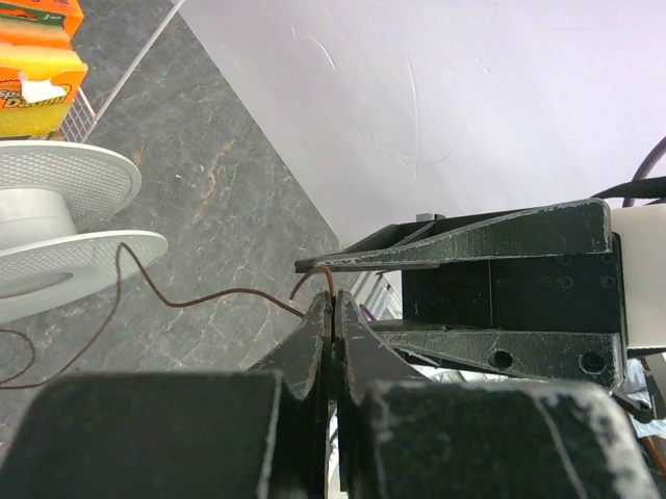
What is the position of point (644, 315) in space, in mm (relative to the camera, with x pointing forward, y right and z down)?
(158, 119, 25)

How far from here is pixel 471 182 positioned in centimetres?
70.7

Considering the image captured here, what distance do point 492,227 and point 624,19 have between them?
55.9 cm

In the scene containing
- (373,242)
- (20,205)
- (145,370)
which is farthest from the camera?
(145,370)

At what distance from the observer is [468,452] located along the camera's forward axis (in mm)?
30

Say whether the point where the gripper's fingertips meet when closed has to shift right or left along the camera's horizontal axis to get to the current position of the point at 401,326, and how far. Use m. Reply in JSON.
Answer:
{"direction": "right", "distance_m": 0.029}

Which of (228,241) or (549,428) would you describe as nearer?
(549,428)

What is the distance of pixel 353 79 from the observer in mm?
691

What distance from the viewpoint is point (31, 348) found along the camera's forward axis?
366mm

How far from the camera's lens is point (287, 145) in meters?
0.778

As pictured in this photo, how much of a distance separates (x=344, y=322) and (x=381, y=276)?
769mm

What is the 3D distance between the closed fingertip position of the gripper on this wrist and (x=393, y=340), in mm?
31

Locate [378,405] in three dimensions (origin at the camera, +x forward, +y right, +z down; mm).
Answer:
(35, 3, 13)

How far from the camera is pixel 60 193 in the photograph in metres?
0.314

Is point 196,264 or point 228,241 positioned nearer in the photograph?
point 196,264

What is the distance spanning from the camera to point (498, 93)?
623 mm

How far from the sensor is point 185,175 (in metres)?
0.574

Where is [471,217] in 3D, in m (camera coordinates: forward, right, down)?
(0.190, 0.062, -0.015)

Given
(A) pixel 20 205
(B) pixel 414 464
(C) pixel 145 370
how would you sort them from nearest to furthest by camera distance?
(B) pixel 414 464, (A) pixel 20 205, (C) pixel 145 370

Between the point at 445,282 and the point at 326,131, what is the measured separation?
0.602 meters

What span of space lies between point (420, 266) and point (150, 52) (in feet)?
2.042

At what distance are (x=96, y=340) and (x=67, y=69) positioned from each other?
0.256 metres

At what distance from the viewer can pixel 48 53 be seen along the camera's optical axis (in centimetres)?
34.3

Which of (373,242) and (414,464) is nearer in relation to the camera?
(414,464)

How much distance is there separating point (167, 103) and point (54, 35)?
0.249 m

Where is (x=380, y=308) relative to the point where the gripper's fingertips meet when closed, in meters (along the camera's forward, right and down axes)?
(0.673, 0.084, 0.097)

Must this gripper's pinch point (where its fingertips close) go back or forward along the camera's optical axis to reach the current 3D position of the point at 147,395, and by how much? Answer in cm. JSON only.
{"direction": "back", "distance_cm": 11.7}
